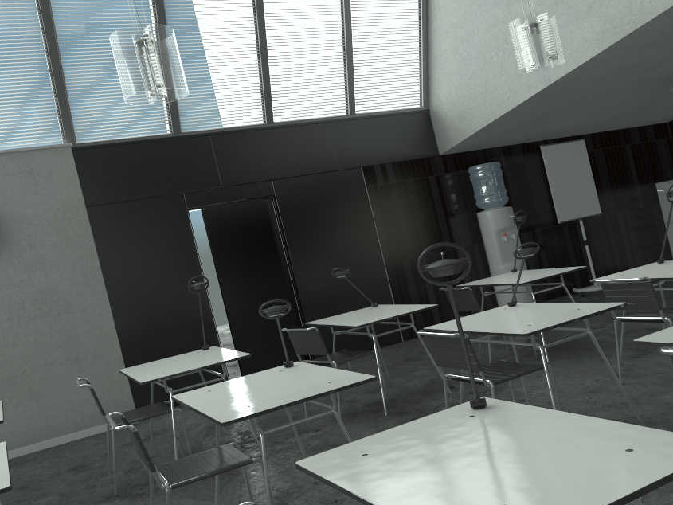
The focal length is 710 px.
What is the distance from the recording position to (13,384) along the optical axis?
592 cm

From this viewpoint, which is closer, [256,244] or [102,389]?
[102,389]

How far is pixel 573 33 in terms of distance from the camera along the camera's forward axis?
6192 mm

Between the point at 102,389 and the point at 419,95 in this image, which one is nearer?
the point at 102,389

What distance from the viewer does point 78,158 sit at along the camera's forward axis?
21.2ft

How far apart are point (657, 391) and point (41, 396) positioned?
15.7 ft

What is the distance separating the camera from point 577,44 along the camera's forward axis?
20.3 ft

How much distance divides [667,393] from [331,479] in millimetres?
3028

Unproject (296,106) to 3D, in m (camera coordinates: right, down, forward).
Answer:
(-0.42, -1.55, 7.49)

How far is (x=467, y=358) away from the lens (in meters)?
2.14

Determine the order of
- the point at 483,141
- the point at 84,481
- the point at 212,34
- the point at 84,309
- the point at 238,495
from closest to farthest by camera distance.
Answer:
the point at 238,495 → the point at 84,481 → the point at 84,309 → the point at 212,34 → the point at 483,141

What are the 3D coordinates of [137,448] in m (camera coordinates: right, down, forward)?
(-0.83, 0.82, 2.98)

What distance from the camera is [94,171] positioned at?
21.4 feet

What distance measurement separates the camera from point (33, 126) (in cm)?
627

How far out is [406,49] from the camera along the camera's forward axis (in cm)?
797

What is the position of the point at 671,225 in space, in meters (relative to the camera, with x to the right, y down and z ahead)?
(4.60, -0.37, 9.66)

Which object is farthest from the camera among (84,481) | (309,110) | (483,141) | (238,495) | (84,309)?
(483,141)

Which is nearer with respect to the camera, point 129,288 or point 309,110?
point 129,288

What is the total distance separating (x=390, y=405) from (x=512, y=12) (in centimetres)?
403

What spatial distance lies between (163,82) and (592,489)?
10.4 ft

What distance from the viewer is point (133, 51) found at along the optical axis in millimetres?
3864

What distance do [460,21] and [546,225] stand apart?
2846 mm

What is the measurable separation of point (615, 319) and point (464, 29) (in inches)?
161
